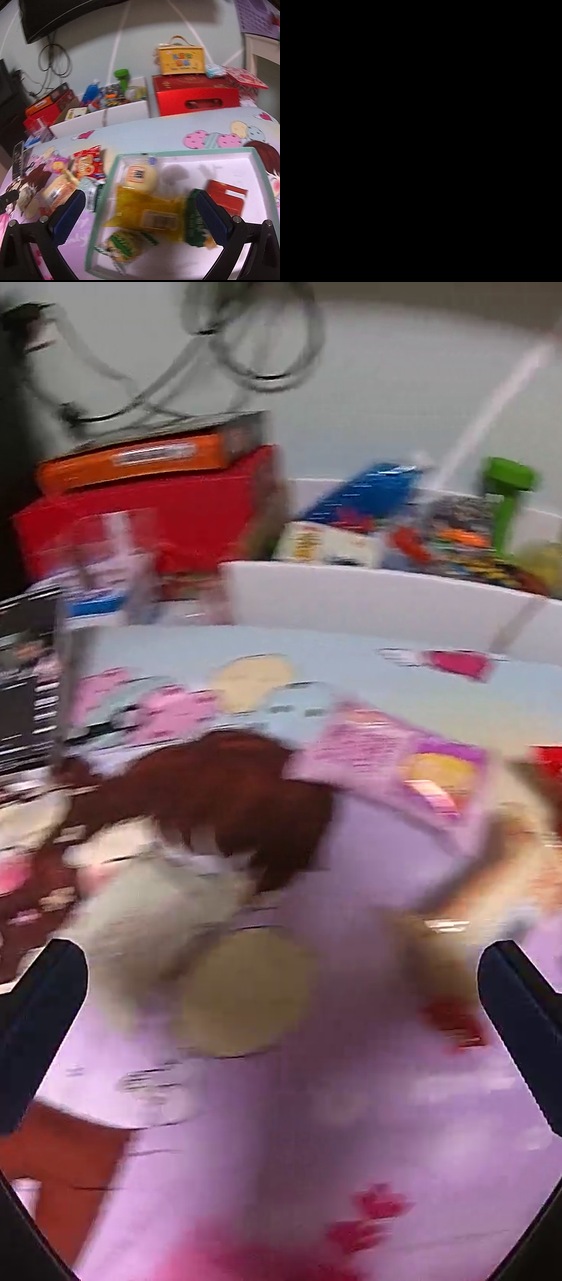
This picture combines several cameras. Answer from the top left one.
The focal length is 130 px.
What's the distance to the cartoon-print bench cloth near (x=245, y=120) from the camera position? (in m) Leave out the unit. 0.286
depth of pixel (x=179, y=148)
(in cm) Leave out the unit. 28.4
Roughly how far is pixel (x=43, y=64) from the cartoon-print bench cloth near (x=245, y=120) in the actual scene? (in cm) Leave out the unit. 99.2
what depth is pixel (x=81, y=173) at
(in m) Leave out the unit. 0.251
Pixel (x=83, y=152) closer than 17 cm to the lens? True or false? false
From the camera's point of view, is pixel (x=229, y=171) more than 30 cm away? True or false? false
